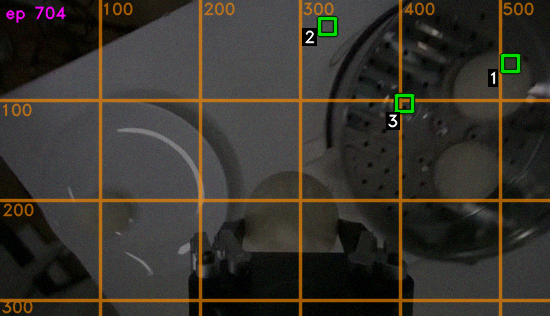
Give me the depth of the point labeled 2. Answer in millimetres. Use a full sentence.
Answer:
The camera is separated from the point labeled 2 by 451 millimeters.
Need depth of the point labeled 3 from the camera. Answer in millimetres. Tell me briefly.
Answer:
The camera depth at the point labeled 3 is 345 millimeters.
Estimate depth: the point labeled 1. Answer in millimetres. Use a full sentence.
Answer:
The camera is separated from the point labeled 1 by 304 millimeters.
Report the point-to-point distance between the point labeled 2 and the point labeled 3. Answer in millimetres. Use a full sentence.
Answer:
Going straight from the point labeled 2 to the point labeled 3 covers 195 millimeters.
